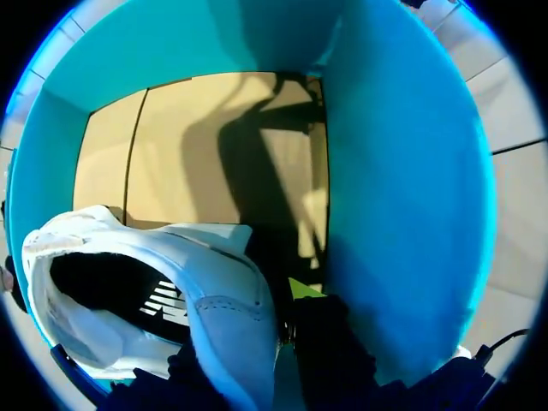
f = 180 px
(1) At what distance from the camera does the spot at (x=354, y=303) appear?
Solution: 9.3 cm
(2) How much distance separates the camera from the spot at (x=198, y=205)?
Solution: 15.2 cm
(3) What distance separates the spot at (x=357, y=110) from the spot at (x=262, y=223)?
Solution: 11.5 cm
